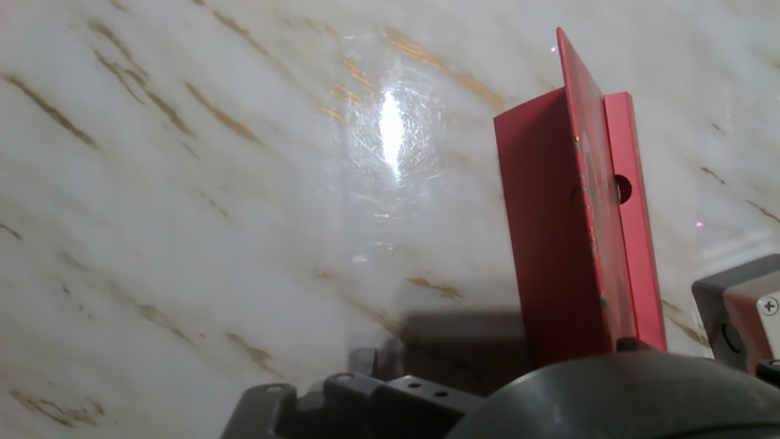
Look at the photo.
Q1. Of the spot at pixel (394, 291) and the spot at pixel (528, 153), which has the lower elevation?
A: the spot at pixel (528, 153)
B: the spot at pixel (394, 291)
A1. B

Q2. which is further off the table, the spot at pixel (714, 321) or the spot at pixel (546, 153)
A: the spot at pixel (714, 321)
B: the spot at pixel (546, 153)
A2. B

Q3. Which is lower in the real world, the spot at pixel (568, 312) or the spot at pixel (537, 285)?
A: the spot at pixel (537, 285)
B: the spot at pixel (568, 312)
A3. A

